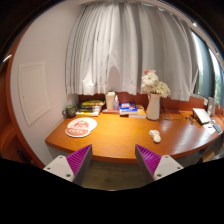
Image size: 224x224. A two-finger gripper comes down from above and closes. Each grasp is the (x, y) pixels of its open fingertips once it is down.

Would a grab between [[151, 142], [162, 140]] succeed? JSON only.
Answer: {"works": true}

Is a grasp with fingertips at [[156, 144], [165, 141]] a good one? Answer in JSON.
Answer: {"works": false, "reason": "slips"}

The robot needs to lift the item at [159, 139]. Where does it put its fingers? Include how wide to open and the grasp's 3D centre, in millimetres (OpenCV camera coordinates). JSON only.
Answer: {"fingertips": [[151, 142], [162, 140]], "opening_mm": 75, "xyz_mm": [257, 170, 435]}

